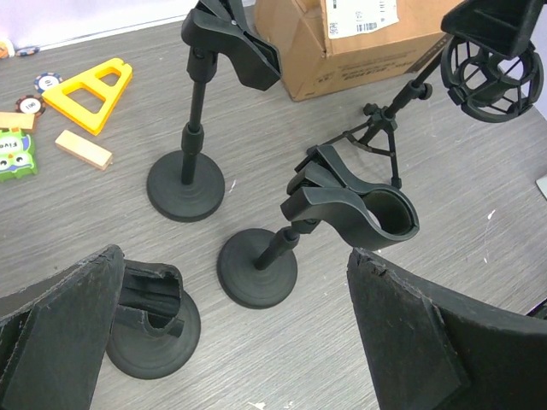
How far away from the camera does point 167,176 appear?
0.504 m

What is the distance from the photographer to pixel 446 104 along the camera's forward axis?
73.8 cm

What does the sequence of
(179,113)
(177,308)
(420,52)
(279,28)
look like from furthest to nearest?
1. (420,52)
2. (279,28)
3. (179,113)
4. (177,308)

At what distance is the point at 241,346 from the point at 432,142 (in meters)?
0.492

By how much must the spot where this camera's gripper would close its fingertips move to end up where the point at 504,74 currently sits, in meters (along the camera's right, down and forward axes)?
(0.220, -0.135, 0.195)

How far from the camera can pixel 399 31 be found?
0.576m

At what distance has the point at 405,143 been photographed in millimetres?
670

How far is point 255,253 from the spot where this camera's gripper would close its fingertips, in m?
0.351

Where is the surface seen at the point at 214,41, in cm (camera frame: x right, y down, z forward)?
(-4.2, -11.7, 26.0)

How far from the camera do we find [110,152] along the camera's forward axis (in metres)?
0.498

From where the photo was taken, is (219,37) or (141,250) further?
(141,250)

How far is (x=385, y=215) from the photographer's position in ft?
0.995

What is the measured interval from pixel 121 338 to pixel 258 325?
0.168 meters

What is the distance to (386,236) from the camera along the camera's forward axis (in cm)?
27.2

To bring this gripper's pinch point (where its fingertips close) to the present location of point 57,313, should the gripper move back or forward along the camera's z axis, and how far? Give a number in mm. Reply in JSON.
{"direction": "back", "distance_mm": 58}

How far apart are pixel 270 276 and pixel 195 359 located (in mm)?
139

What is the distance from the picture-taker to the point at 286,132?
1.999 feet

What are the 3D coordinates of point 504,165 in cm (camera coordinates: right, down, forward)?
(42.6, -7.4, 71.4)

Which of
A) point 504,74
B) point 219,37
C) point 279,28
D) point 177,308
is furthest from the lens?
point 279,28

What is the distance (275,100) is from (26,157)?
1.271 ft

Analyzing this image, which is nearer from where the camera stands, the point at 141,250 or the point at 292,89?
the point at 141,250

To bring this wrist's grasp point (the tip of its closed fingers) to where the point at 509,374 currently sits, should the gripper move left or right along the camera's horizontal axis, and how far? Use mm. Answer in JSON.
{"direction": "right", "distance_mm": 54}

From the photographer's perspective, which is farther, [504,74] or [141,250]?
[141,250]

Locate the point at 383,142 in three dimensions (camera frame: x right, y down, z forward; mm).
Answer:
(189, -109, 656)

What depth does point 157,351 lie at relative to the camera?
0.418 meters

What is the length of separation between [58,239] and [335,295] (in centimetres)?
37.6

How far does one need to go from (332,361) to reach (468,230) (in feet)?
1.075
